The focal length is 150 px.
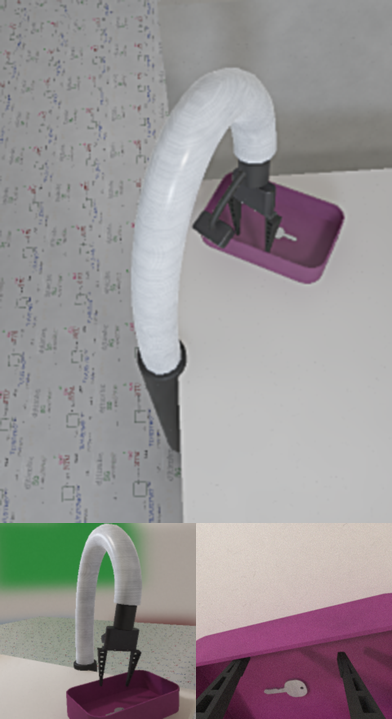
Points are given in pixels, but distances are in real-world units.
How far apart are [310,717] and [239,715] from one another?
0.103 meters

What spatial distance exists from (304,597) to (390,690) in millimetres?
138

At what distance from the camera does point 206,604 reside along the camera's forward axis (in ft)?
0.563

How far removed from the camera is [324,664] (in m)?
0.166

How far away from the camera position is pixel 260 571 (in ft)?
0.472

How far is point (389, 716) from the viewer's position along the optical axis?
0.577ft

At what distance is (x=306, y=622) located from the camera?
12.4 centimetres

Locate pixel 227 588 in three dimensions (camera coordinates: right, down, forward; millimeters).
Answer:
(-63, -32, 158)

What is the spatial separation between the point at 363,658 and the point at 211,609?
16.5 cm

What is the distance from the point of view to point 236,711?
231 mm

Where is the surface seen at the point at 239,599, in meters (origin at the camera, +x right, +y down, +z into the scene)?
(-0.053, -0.022, 0.160)

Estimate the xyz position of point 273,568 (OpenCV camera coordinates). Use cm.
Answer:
(-1.8, -4.7, 14.0)

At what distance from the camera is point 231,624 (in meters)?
0.175

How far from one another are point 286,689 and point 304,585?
125 millimetres

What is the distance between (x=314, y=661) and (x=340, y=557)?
107 mm

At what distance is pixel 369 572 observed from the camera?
122 millimetres

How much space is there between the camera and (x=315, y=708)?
197 mm

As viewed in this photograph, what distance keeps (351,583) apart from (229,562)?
0.361ft
